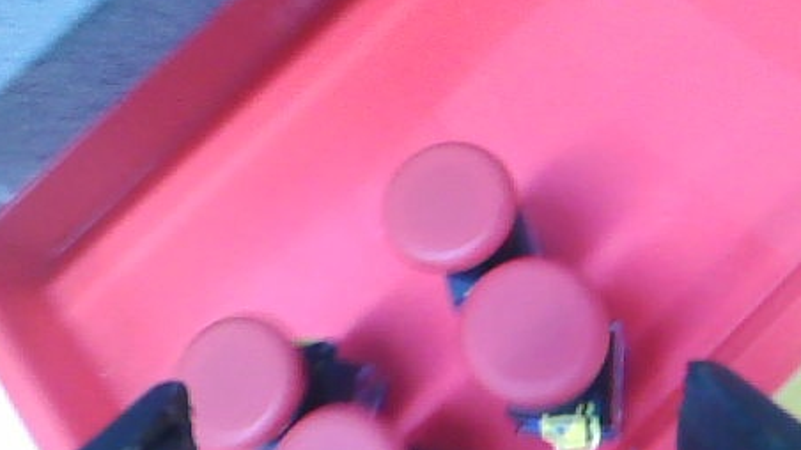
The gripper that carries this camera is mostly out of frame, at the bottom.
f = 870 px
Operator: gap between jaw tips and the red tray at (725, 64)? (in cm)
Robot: Approximately 23.5 cm.
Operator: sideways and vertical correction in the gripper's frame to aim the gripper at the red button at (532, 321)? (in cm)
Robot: Right 2.3 cm; down 3.4 cm.
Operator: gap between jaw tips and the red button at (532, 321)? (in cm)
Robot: Approximately 10.3 cm.
